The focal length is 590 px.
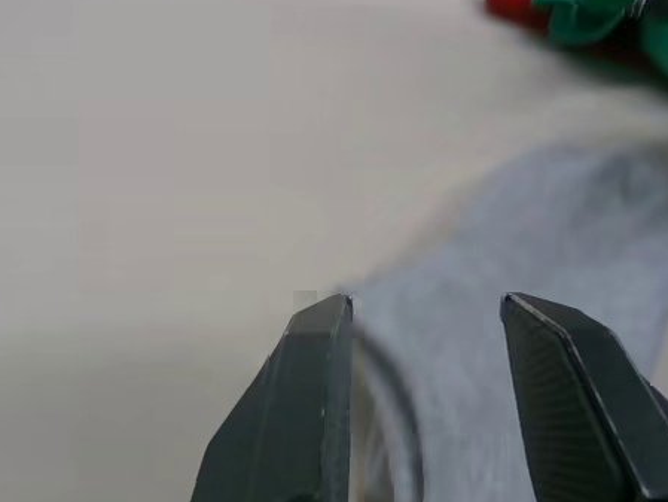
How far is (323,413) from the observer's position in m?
0.065

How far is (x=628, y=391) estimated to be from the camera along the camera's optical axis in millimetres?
65

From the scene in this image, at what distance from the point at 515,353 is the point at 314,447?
0.044m

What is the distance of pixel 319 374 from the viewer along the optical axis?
0.071 metres

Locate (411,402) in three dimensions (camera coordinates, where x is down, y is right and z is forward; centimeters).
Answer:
(3.6, 1.8, 14.0)

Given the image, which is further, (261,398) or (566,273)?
(566,273)

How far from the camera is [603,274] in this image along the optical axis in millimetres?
202

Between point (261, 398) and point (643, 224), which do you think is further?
point (643, 224)

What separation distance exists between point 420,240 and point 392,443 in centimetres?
7.9

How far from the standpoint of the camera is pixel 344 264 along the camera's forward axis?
0.177 metres

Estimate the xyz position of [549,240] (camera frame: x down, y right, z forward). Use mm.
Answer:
(-4, 77, 207)

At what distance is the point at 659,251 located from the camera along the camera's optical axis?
0.214 metres

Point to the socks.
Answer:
(484,341)

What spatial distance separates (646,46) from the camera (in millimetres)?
314

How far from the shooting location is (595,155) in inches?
9.81

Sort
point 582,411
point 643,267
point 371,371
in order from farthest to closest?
point 643,267, point 371,371, point 582,411

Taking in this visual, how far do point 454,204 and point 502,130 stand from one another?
0.062m

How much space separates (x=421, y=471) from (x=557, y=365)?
2.57 inches
